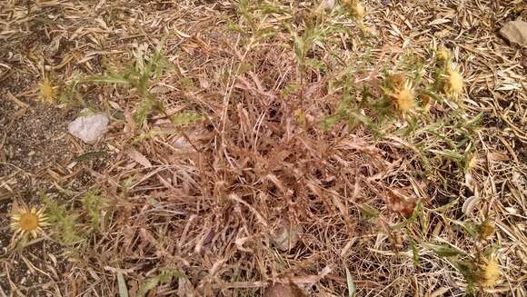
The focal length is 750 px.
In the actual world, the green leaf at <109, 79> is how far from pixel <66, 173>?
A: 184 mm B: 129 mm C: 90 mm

A

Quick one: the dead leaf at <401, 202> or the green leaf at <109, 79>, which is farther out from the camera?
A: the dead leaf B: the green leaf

A

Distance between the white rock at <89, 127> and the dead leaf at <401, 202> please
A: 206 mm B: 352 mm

B

